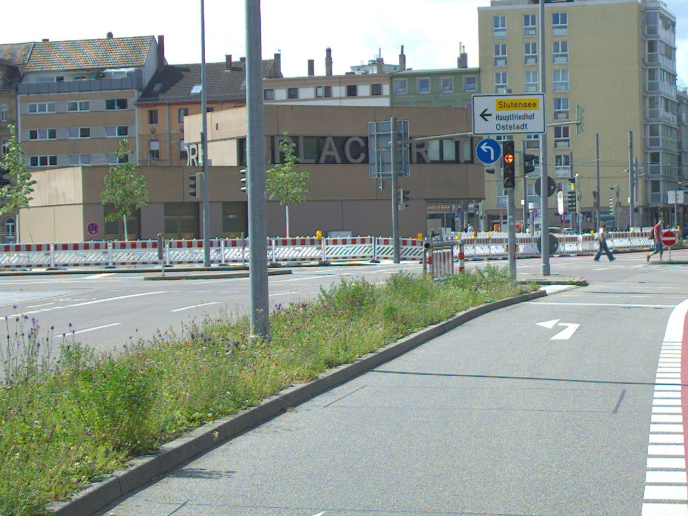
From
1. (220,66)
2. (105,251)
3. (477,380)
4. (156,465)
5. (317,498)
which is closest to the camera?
(317,498)

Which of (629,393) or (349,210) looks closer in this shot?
(629,393)

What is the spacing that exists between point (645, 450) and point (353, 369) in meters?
5.81

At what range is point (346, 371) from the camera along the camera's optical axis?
59.3 feet

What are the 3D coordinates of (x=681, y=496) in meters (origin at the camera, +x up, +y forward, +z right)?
(-1.37, 10.76, 1.95)

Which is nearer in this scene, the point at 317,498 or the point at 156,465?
the point at 317,498

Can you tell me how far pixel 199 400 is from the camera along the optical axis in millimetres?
13479

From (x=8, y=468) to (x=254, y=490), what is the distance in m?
1.51

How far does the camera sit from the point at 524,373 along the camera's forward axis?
19.1 meters

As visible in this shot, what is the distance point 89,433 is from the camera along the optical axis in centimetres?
1194

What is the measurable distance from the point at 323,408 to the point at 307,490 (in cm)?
483

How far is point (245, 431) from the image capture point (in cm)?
1358

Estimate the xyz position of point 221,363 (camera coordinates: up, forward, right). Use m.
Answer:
(-0.86, 15.38, -1.00)

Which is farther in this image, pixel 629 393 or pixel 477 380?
pixel 477 380

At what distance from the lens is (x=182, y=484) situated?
36.7 ft

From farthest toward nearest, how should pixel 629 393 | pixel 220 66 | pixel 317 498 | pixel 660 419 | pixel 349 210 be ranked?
pixel 349 210 → pixel 220 66 → pixel 629 393 → pixel 660 419 → pixel 317 498

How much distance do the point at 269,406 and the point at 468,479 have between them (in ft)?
11.8

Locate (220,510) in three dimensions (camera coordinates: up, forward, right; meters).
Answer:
(-1.36, 10.19, -0.67)

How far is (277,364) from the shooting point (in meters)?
16.6

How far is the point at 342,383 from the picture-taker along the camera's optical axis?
17.5 metres

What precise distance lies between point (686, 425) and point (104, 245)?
190ft

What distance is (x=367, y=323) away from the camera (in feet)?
69.9

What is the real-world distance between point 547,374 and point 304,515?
9.47 metres
